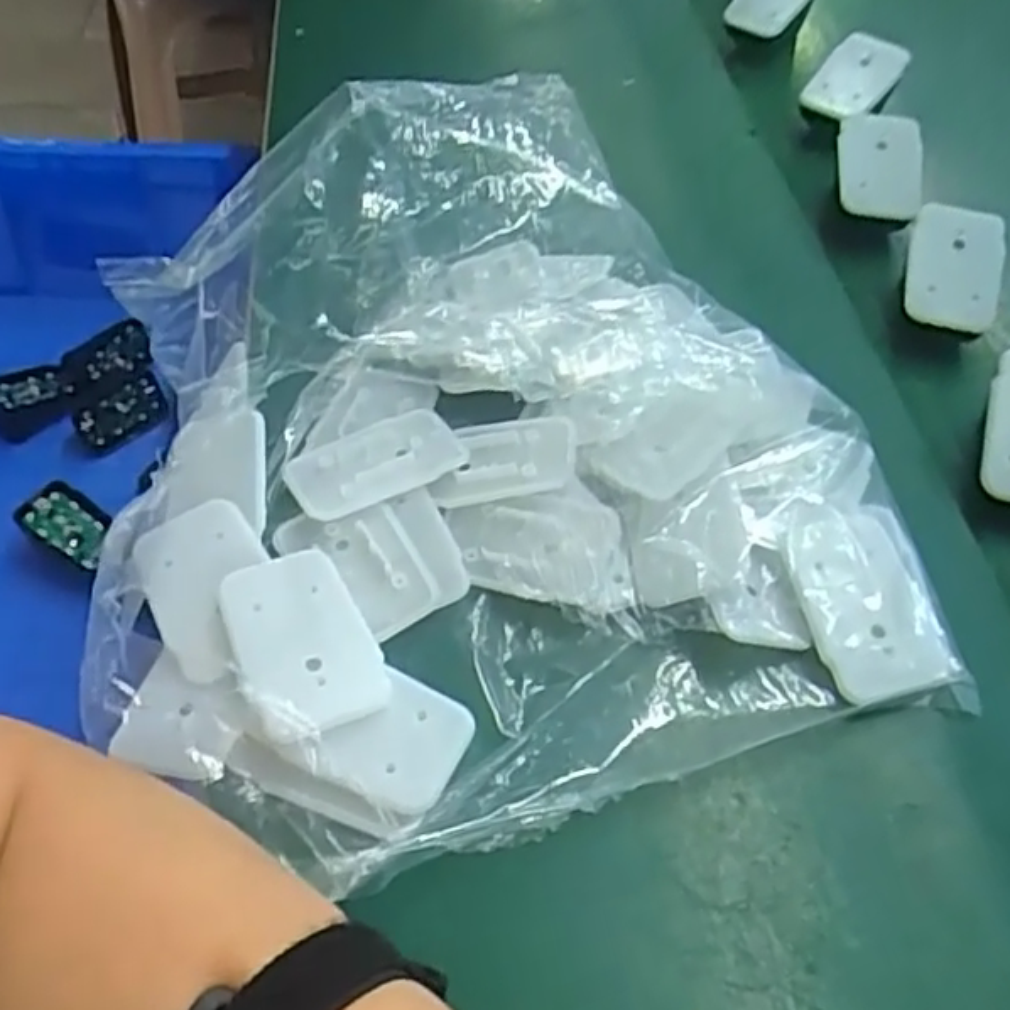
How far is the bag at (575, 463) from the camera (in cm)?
36.5
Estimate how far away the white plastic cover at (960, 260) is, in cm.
46.4
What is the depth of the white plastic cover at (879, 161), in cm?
51.3
